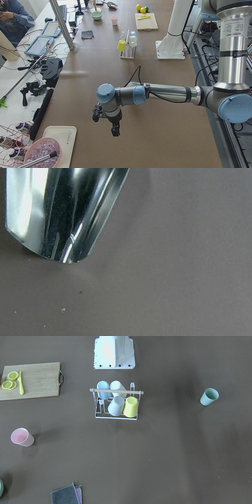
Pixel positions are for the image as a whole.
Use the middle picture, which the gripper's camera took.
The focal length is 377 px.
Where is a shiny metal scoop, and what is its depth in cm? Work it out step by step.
Position in the image: (67, 179)
Opposite edges: (6, 184), (122, 184)
Span in the image = 122 − 6 = 116 px
Actual span ≈ 8.8 cm
Distance = focal length × actual span / span in the image = 377 × 8.8 / 116 = 28.6 cm
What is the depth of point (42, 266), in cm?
31.5
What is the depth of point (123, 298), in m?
0.316
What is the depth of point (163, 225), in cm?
31.7
